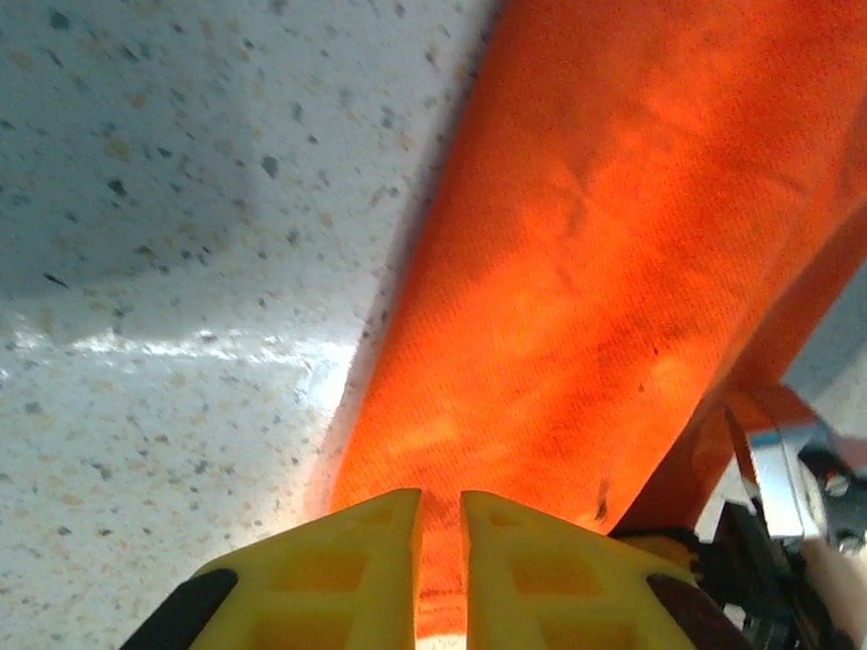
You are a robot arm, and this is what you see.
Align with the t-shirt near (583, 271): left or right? Right.
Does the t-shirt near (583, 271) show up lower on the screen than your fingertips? No.
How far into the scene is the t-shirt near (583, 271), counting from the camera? 0.147 m.
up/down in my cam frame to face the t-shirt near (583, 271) Up.
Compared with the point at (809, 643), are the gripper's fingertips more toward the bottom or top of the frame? Top.
